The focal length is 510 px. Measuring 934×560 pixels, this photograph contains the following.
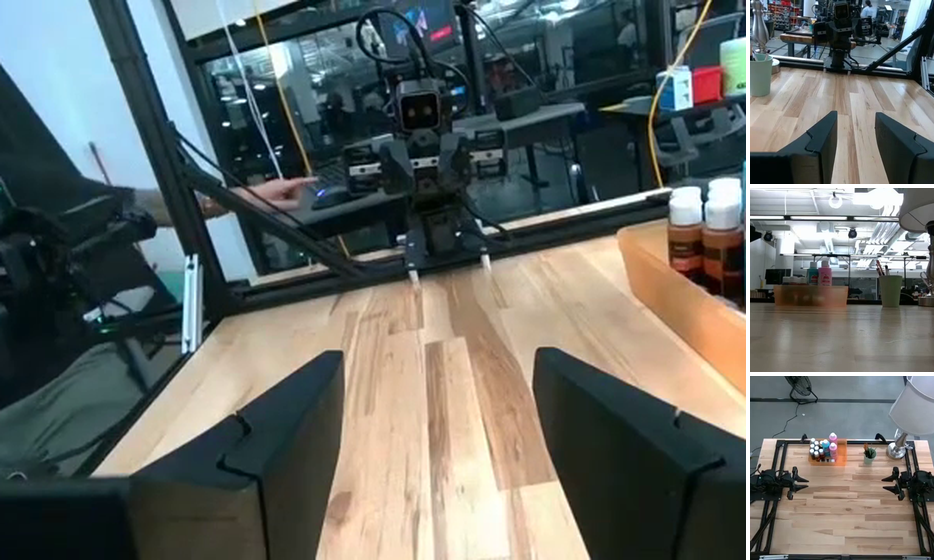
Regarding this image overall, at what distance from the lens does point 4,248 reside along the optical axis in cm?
64.4

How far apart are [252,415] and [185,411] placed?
515 mm

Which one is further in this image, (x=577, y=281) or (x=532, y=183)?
(x=532, y=183)

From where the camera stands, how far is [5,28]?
281.0cm

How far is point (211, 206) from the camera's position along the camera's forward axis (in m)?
0.808

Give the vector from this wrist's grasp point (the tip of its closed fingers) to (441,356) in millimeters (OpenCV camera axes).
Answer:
(53, 60, 404)

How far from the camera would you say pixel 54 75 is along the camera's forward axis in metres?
2.943

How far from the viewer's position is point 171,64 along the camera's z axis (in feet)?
11.182

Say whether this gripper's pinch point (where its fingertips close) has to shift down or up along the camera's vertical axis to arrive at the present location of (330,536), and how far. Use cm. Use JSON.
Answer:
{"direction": "down", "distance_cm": 14.8}

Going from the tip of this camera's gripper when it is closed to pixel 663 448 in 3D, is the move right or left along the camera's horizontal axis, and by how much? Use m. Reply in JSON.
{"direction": "right", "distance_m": 0.020}

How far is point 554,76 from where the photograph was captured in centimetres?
342.9

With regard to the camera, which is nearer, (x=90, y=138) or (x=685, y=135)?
(x=685, y=135)

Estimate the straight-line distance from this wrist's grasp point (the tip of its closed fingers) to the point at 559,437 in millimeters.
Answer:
27

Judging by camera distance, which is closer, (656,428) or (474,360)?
(656,428)

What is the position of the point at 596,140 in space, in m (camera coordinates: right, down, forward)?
(1.561, -0.972, 3.423)

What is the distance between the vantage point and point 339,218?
1.076 m

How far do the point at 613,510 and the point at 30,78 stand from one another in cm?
363.6

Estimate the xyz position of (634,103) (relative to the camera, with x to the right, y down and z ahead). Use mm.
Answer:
(1276, -859, 2369)

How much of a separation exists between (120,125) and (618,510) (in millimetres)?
3572

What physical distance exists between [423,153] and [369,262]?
27.8 cm

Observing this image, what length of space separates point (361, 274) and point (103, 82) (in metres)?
2.993

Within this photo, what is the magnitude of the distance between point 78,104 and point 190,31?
0.969 meters

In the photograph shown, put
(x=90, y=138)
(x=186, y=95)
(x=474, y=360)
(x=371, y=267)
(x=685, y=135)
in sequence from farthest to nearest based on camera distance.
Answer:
(x=186, y=95) → (x=90, y=138) → (x=685, y=135) → (x=371, y=267) → (x=474, y=360)

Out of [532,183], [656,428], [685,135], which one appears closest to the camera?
[656,428]

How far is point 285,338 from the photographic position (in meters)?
0.661

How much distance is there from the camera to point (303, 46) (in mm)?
3495

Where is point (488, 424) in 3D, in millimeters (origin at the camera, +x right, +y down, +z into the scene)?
(92, 113, 391)
